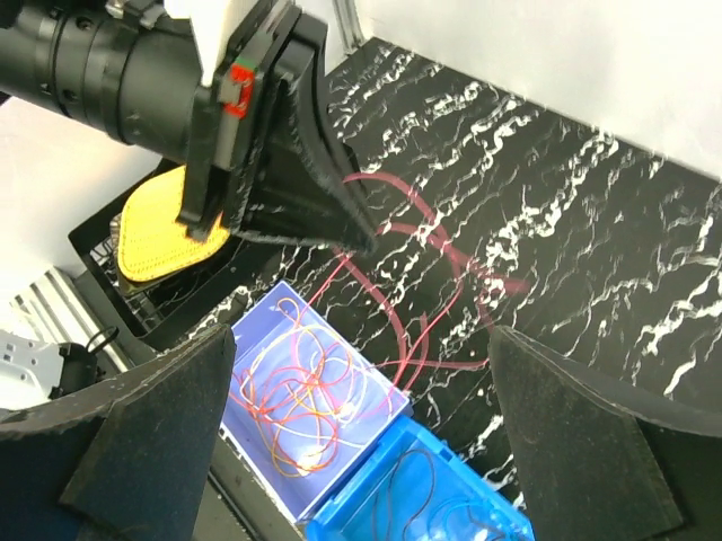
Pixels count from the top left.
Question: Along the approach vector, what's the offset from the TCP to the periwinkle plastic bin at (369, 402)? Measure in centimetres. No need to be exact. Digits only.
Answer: 15

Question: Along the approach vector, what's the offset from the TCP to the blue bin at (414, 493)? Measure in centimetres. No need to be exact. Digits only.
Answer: 5

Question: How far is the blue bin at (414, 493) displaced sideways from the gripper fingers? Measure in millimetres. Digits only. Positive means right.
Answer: 56

